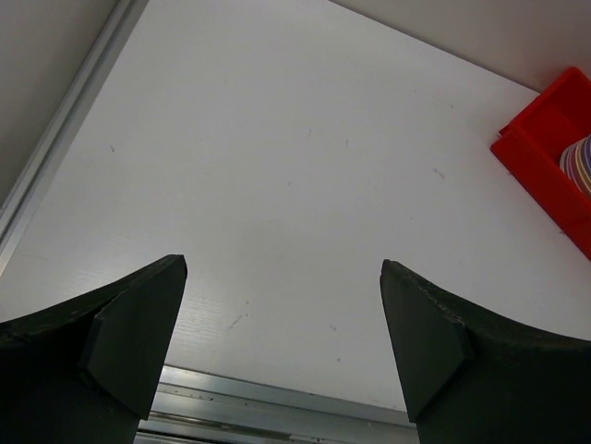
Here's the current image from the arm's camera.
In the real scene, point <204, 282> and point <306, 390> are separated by 0.181 meters, point to point.
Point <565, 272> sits 0.637 meters from the camera.
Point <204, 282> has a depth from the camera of 0.448 meters.
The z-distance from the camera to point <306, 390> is 0.440 meters.
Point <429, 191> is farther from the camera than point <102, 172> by 0.148 meters.
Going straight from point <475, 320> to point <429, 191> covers 0.561 meters.
